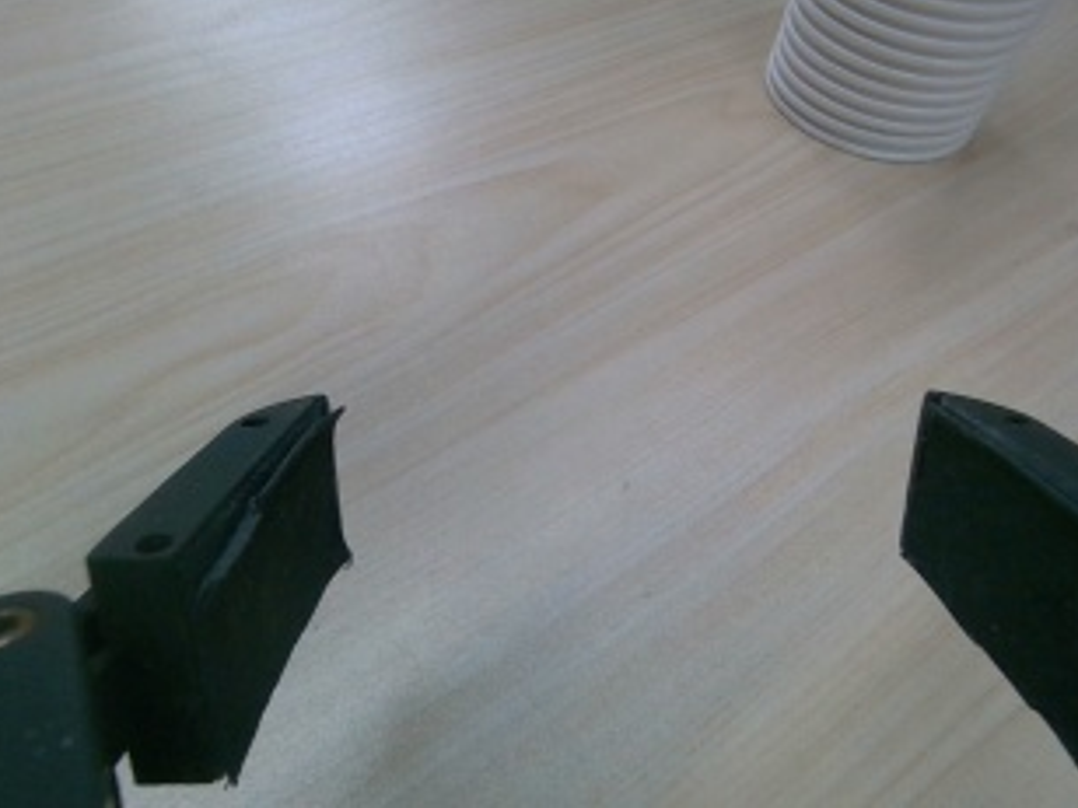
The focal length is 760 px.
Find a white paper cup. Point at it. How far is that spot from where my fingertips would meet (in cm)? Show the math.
Where the fingertips would meet: pixel (614, 439), depth ≈ 11.4 cm
White paper cup: pixel (901, 36), depth ≈ 21.5 cm
Ahead = object depth − fingertip depth = 21.5 − 11.4 = 10.1 cm
Right of the fingertips ≈ 9.0 cm
Down from the fingertips ≈ -10.8 cm
Total distance = √(ahead² + right² + down²) = √(10.1² + 9.0² + (-10.8)²) = 17.3 cm
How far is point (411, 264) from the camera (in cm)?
20.2
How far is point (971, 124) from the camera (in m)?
0.243
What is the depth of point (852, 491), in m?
0.172
